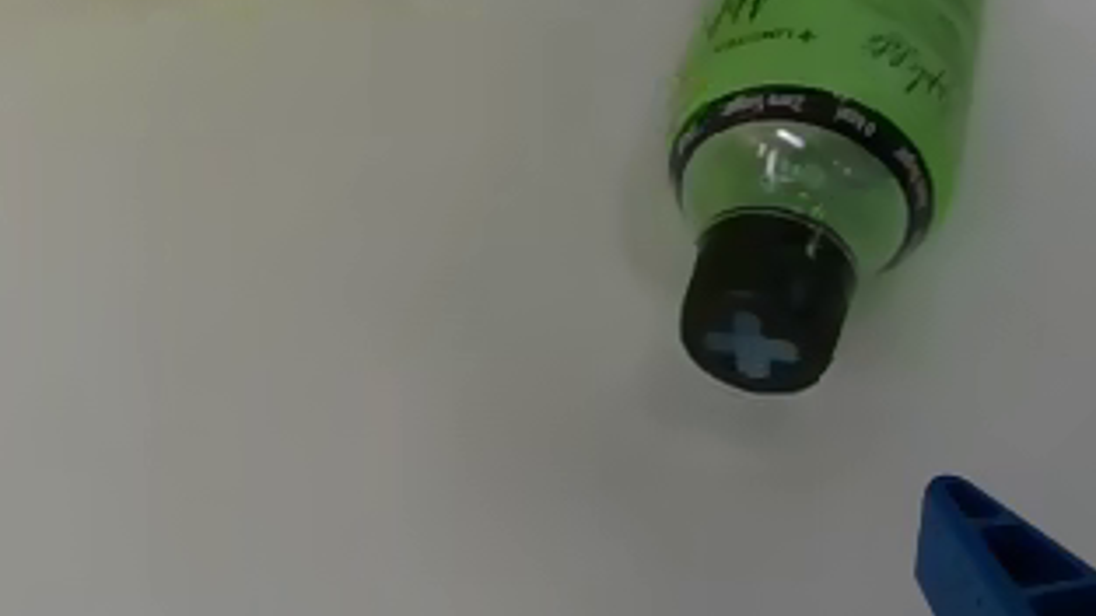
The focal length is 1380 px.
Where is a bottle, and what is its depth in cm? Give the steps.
Pixel: (831, 99)
Edge pixels: (698, 36), (967, 85)
Apparent span = √((967 - 698)² + (85 - 36)²) = 273 px
True span ≈ 5.7 cm
Distance from the camera = focal length · true span / apparent span = 1380 · 5.7 / 273 = 28.8 cm
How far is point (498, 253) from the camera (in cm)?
33.3
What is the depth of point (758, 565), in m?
0.260
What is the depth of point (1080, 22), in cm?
36.5
